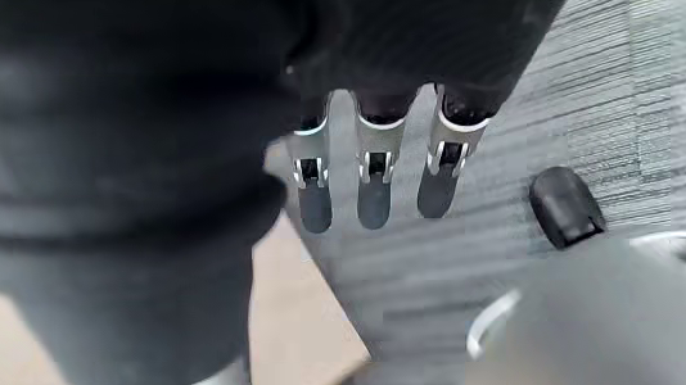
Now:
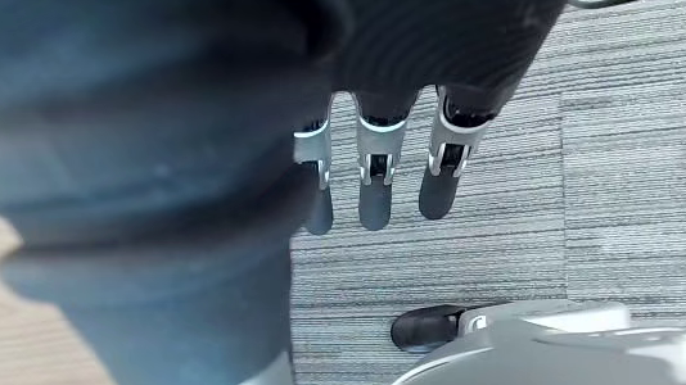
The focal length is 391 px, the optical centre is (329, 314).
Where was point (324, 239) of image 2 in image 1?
hidden
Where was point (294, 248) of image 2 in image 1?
[345, 181]
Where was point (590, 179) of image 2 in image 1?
[659, 28]
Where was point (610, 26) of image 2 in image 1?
out of view
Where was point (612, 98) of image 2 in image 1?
out of view
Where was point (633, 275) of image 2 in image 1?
out of view
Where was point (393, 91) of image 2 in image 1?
on the gripper
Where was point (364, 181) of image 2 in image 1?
on the gripper
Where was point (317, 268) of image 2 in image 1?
hidden
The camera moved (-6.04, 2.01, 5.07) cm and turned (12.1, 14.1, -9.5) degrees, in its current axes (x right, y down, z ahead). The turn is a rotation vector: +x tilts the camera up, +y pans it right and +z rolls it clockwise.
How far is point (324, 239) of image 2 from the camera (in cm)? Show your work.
Same point in image 1: hidden, so can't triangulate
Estimated depth ≈ 65.0 cm
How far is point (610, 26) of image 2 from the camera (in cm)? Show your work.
Same point in image 1: out of view, so can't triangulate
Estimated depth ≈ 54.5 cm
